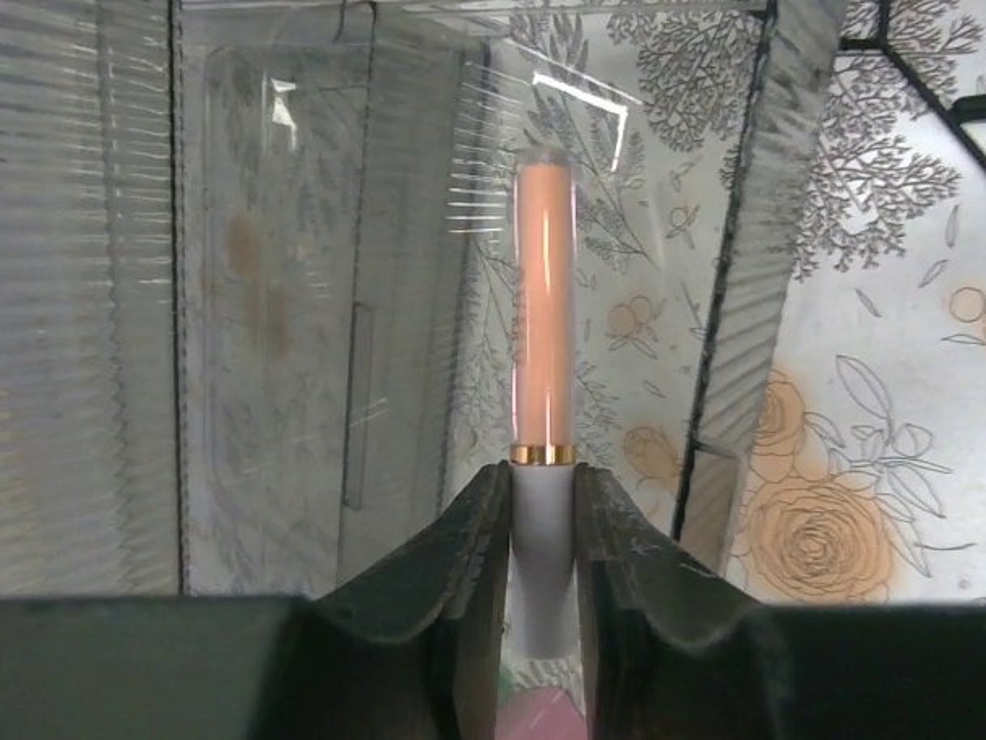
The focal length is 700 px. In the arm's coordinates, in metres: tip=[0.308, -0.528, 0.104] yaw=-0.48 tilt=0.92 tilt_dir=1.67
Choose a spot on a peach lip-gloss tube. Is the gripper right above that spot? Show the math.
Peach lip-gloss tube: pixel (545, 231)
Going straight down, the gripper lands at: (709, 426)
Offset right in the image ≈ -0.001 m
Offset up in the image ≈ 0.052 m
Image right, in the arm's axes = (cos(yaw), sin(yaw)) = (cos(-0.48), sin(-0.48)) = (0.887, -0.462)
Image up, in the arm's axes = (-sin(yaw), cos(yaw)) = (0.462, 0.887)
Move = offset right × image right + offset up × image up = -0.001 × (0.887, -0.462) + 0.052 × (0.462, 0.887) = (0.023, 0.047) m
Goal = tip + move = (0.308, -0.528) + (0.023, 0.047) = (0.331, -0.481) m
Length of the move = √(0.023² + 0.047²) = 0.052 m
Lined up (within 0.02 m)? 0.052 ≥ 0.02, so no
